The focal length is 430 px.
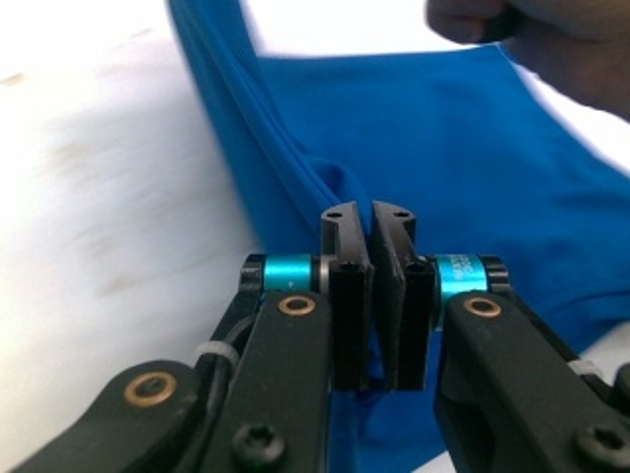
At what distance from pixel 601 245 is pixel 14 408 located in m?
0.286

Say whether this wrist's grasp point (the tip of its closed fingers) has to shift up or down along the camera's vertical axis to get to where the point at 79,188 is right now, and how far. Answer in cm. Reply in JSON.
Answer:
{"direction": "up", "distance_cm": 2.2}

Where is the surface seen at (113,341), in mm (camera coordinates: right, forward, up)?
(-68, 145, -36)

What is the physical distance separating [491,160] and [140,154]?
0.202 m

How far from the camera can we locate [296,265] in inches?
3.49

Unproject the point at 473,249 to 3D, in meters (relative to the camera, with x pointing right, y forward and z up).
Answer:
(0.081, 0.216, -0.007)

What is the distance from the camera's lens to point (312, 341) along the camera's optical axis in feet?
0.213

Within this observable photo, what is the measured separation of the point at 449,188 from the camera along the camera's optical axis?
24.0 centimetres

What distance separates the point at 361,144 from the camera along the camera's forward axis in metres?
0.240

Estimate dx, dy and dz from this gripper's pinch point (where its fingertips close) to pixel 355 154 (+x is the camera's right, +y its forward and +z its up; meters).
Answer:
(0.009, 0.123, 0.047)

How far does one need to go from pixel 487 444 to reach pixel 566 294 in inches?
6.93

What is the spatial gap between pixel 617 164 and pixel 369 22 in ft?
0.735

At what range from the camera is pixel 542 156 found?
0.922 feet

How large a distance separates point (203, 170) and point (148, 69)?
0.252ft

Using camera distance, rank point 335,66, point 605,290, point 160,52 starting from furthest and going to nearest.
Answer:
point 335,66 > point 160,52 > point 605,290

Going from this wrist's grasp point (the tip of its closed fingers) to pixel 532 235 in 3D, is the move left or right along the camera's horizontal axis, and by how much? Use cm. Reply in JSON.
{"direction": "right", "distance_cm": 10.7}

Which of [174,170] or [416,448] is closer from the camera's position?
[416,448]

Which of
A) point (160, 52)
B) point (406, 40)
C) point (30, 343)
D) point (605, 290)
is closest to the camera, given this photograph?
point (30, 343)

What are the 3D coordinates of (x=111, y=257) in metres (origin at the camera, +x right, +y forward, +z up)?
(-0.077, 0.163, -0.008)

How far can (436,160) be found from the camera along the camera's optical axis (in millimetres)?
250

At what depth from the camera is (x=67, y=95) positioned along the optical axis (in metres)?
0.205

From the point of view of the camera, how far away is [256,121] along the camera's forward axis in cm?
16.4

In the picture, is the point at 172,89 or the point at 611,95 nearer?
the point at 611,95

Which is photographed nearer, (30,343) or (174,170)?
(30,343)

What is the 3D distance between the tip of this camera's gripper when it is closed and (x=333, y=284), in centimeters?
2.9

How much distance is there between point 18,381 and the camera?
0.431 ft

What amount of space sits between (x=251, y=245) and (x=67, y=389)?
83 mm
